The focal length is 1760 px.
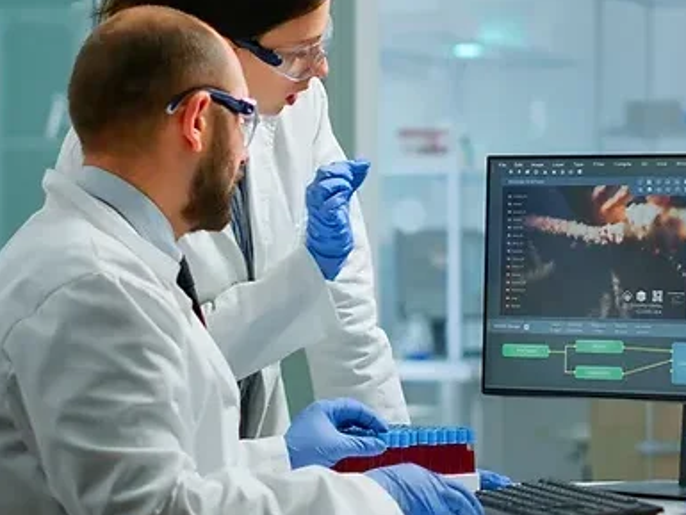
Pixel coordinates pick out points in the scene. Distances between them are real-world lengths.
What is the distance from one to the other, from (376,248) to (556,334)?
188 centimetres

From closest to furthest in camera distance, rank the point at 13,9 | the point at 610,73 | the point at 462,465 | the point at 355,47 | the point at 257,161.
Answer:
the point at 462,465
the point at 257,161
the point at 13,9
the point at 355,47
the point at 610,73

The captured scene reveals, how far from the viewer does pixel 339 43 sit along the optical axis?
4230mm

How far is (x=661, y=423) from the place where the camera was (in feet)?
17.5

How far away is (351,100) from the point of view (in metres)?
4.22

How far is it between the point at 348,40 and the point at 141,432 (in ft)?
8.43

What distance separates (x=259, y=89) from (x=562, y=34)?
4.11m

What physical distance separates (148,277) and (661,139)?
5007 millimetres

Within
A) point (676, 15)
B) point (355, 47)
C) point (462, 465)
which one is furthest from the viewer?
point (676, 15)

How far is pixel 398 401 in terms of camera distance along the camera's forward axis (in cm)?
297

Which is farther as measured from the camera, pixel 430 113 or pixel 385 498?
pixel 430 113

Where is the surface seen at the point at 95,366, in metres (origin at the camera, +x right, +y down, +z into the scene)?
(-0.25, 0.11, 1.77)

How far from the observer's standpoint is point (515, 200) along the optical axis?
8.41 ft

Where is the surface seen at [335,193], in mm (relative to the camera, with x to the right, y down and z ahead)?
(-11, -96, 2640)

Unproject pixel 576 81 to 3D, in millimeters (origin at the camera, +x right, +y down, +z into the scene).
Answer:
(855, -646, 6418)

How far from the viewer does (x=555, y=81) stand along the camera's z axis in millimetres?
6429

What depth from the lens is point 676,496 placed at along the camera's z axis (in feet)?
7.99

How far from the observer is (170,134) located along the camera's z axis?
1947mm

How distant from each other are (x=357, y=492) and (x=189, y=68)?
1.68 feet

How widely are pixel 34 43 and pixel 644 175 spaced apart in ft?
4.96

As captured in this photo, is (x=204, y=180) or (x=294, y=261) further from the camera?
(x=294, y=261)

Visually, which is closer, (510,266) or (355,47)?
(510,266)

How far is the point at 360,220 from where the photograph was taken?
2976 mm
